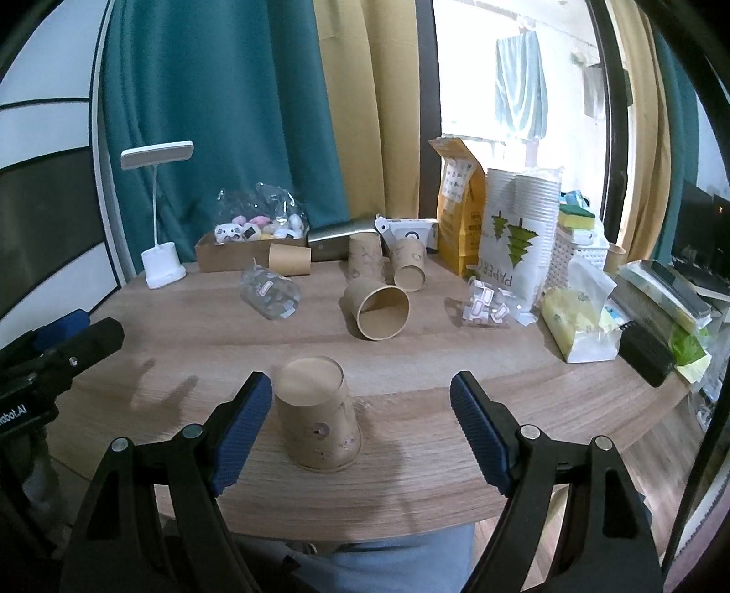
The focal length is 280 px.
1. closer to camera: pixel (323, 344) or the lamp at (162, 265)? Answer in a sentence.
Looking at pixel (323, 344) and the lamp at (162, 265), what sits nearer the lens is pixel (323, 344).
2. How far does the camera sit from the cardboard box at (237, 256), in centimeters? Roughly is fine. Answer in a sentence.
The cardboard box at (237, 256) is at a depth of 56 cm.
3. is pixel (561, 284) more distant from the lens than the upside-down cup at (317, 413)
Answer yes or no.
yes
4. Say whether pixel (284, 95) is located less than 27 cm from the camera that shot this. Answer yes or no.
no
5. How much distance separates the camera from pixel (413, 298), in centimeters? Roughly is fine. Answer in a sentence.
The z-distance from the camera to pixel (413, 298) is 46 cm.
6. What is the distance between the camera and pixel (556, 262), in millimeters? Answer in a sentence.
Seen from the camera, pixel (556, 262) lies at a depth of 359 mm.
